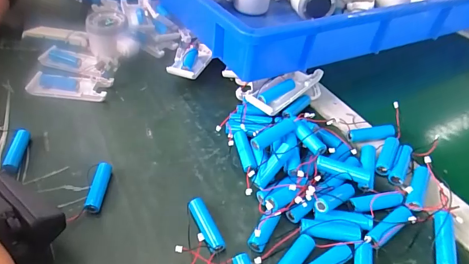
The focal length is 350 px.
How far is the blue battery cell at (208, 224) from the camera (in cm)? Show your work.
Opposite edges: (193, 198), (219, 251)
Physical size ≈ 5.3 cm
Size in the image = √((219 − 193)² + (251 − 198)²) = 59 px
Distance = focal length × physical size ÷ size in the image = 350 × 5.3 ÷ 59 = 31.4 cm
